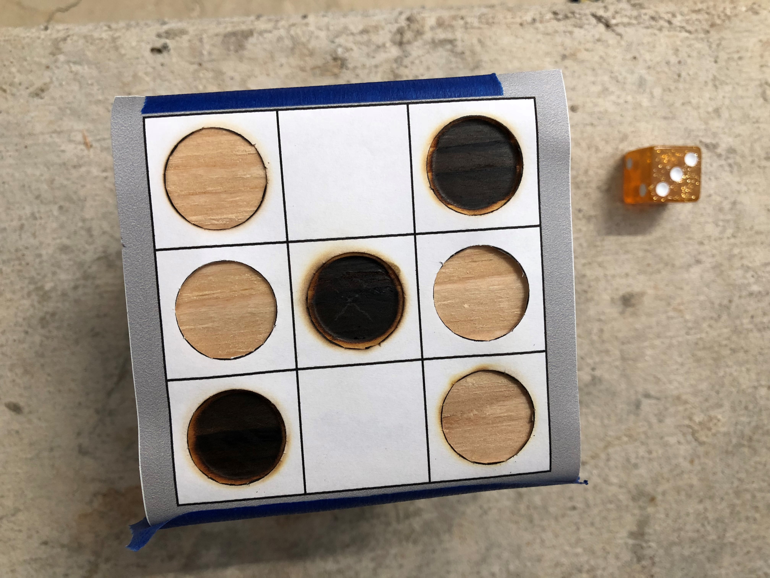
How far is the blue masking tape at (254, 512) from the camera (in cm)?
14.9
